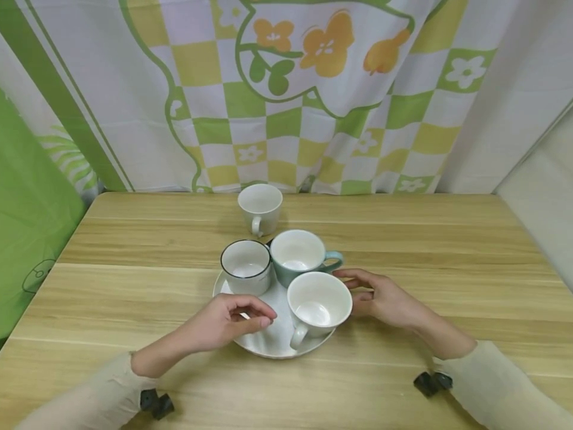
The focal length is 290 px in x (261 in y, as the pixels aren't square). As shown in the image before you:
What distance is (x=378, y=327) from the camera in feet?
1.707

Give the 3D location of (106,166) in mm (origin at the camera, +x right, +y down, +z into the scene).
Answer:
(-442, -132, 656)

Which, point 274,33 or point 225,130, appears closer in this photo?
point 274,33

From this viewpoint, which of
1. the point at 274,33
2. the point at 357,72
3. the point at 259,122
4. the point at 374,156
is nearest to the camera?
the point at 274,33

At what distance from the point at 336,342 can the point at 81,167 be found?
741 mm

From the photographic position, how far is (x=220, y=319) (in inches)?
14.90

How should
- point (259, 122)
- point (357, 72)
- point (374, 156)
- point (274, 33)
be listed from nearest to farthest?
point (274, 33), point (357, 72), point (259, 122), point (374, 156)

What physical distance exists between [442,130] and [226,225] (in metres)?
0.488

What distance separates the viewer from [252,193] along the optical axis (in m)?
0.610

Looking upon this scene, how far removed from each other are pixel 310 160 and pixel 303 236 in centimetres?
24.1

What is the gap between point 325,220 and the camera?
2.257ft

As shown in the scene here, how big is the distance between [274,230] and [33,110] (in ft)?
1.860

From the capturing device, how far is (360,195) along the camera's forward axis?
75.1cm

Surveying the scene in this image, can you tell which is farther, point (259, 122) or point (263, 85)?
point (259, 122)

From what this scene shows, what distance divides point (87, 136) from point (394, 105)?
2.070 feet

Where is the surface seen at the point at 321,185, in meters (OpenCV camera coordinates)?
(0.082, -0.080, 0.715)

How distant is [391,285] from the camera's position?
18.49 inches

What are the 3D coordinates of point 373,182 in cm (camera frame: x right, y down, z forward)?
(20.0, -8.6, 71.1)

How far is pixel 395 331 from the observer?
51.6 cm

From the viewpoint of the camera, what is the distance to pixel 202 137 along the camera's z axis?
1.913 feet

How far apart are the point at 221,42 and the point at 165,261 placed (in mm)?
465

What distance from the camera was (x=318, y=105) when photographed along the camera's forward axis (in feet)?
1.780

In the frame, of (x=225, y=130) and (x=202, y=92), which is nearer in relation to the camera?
(x=202, y=92)
